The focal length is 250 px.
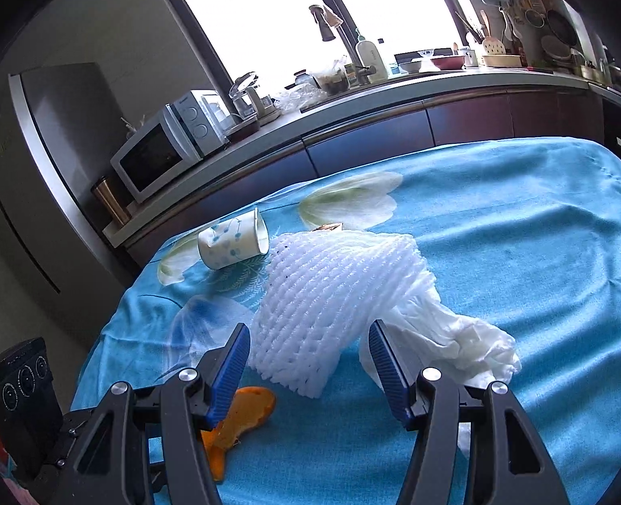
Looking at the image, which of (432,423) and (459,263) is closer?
(432,423)

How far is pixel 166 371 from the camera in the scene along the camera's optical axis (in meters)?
0.202

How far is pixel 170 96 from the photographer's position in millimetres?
886

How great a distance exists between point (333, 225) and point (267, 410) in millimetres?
200

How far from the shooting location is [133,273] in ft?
2.537

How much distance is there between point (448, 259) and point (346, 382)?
120 mm

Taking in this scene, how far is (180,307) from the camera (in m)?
0.281

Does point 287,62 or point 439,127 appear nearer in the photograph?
point 439,127

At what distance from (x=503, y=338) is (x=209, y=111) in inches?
36.95

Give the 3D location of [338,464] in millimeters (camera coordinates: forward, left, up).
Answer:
(97, -15, -114)

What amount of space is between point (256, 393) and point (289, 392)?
0.027 metres

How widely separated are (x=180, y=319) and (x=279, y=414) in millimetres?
186

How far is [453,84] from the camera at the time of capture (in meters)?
0.473

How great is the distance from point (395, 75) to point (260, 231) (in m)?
1.055

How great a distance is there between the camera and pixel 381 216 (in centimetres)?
24.9

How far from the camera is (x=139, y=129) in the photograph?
0.644m

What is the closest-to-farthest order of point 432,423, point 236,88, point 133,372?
point 432,423 < point 133,372 < point 236,88

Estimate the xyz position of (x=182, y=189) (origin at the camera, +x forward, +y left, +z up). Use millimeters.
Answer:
(624, 363, 183)

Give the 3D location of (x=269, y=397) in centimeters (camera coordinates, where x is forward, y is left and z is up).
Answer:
(12.8, 2.5, -8.6)

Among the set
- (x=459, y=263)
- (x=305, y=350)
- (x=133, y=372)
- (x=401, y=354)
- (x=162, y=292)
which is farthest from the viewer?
(x=162, y=292)

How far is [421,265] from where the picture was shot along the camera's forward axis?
0.124 metres

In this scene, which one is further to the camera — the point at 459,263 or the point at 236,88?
the point at 236,88

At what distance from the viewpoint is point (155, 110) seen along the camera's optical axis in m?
0.896
